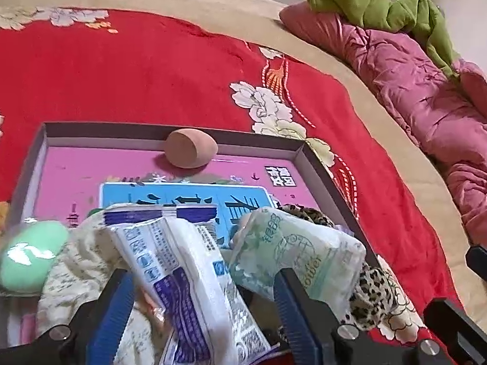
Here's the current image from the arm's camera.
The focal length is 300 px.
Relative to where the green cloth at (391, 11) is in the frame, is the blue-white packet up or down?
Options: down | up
down
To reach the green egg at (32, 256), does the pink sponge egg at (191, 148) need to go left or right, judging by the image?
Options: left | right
left
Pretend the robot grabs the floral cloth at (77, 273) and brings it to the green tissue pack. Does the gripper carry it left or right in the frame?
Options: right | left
right
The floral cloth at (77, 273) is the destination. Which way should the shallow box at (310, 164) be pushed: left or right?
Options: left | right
left
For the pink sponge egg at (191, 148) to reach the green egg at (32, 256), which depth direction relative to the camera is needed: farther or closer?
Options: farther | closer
closer
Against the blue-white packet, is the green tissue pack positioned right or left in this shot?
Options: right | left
right
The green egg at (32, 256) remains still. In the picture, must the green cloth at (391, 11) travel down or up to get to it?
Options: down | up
down
